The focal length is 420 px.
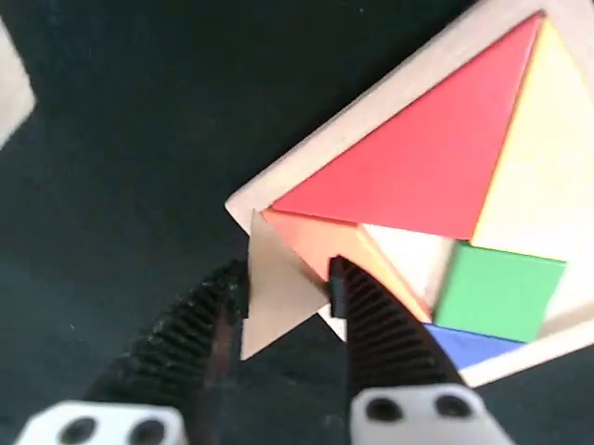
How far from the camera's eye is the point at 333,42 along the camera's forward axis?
132 mm

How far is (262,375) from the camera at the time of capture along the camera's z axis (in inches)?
8.02

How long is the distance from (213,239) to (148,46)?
74mm

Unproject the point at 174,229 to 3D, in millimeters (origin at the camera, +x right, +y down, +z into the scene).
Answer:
(-48, 5, 172)

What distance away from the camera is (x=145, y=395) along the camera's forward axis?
8.1 centimetres

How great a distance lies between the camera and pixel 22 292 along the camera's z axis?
0.653ft

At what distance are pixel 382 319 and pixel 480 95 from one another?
74 mm

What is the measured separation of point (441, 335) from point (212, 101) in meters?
0.123

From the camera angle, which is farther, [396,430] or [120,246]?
[120,246]

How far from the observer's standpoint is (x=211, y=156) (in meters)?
0.155

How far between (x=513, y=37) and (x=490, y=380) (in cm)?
14.3

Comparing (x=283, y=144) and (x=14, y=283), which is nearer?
(x=283, y=144)

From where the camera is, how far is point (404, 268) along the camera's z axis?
160mm

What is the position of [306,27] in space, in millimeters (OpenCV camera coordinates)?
(5, -59, 131)

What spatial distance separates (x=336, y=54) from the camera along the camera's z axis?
13.4cm

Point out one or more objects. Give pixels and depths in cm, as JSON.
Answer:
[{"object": "tray", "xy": [371, 97], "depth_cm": 13.2}, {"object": "red triangle", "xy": [418, 162], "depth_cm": 13.9}, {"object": "yellow triangle", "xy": [548, 177], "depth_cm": 13.5}, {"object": "green square", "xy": [501, 292], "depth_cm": 15.3}]

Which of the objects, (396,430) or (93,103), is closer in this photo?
(396,430)

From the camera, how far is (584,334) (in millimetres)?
162
